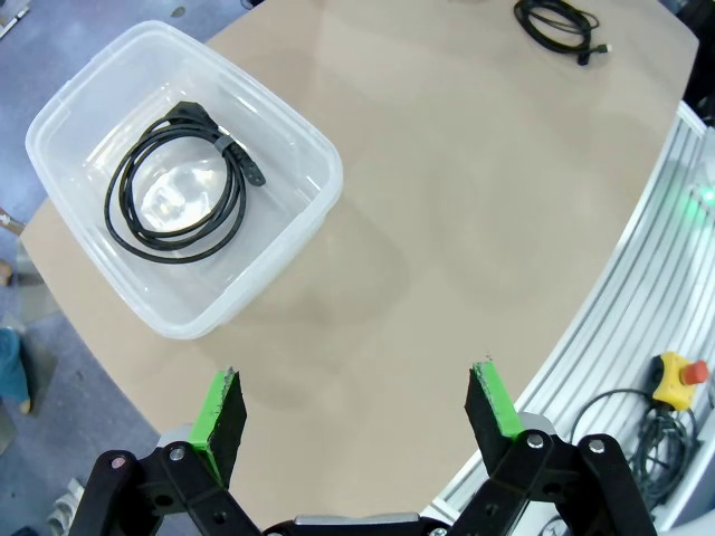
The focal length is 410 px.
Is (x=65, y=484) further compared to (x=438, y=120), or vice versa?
(x=65, y=484)

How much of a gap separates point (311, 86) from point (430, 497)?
19.34 inches

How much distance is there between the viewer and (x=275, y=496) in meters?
0.366

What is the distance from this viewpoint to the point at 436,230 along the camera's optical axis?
0.429 m

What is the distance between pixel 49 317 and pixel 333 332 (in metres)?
1.471

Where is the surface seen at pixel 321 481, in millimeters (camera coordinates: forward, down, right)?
(371, 208, -36)

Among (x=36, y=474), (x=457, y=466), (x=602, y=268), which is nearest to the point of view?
(x=457, y=466)

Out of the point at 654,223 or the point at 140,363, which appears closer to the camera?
the point at 140,363

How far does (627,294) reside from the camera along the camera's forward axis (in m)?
0.573

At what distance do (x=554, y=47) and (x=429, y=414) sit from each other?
54.0 centimetres

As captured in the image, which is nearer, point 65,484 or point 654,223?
point 654,223

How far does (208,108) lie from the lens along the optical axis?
42.7 centimetres

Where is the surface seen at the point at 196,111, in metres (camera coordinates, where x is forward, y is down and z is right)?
(0.401, -0.182, -0.178)

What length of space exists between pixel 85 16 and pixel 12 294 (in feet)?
5.389

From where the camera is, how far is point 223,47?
1.572 feet

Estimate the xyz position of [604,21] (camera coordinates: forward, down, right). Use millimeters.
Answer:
(525, -455, 445)

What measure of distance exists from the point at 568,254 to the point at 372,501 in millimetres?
349

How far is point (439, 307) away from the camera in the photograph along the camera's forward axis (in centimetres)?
41.2

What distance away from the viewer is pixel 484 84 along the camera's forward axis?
475 millimetres

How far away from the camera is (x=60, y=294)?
0.400 m

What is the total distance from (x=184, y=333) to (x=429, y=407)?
0.245 meters

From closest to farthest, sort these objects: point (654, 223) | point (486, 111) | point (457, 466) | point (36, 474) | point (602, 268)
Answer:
point (457, 466) → point (602, 268) → point (486, 111) → point (654, 223) → point (36, 474)

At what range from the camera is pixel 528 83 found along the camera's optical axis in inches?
18.87
